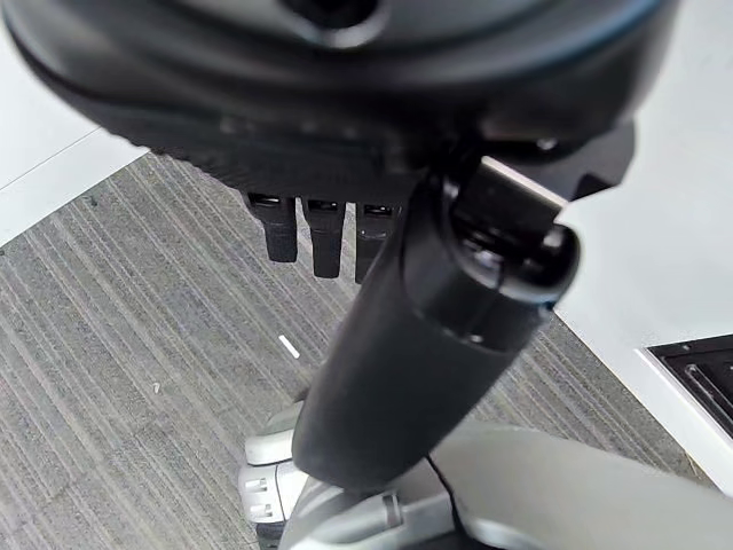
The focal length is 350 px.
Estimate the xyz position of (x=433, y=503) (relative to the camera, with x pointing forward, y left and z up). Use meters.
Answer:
(0.085, -0.013, -0.053)

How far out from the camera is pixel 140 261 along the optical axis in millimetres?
602

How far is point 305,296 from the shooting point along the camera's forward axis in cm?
61.7

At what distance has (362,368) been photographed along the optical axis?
6.3 cm

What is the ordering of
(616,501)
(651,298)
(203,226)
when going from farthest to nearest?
(203,226) → (651,298) → (616,501)

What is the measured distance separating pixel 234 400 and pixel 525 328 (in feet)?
1.984

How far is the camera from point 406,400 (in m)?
0.063

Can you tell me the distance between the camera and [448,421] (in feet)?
0.212

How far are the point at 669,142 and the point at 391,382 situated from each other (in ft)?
1.407

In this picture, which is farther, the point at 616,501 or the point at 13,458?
the point at 13,458

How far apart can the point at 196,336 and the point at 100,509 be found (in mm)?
284

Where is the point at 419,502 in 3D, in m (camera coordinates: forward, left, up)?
(0.086, -0.009, -0.053)

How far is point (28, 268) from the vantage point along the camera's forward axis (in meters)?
0.582

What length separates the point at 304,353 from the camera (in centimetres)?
59.5

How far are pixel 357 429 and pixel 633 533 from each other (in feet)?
0.196

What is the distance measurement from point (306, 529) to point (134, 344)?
0.614 metres

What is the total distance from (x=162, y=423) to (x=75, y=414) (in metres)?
0.134

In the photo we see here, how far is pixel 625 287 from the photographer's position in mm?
534

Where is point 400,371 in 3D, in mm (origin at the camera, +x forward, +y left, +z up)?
(60, -3, -15)

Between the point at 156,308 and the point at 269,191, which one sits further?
the point at 156,308

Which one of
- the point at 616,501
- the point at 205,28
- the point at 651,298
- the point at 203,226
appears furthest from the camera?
the point at 203,226

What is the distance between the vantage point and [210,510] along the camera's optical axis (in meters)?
0.531

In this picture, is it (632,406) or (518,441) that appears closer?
(518,441)
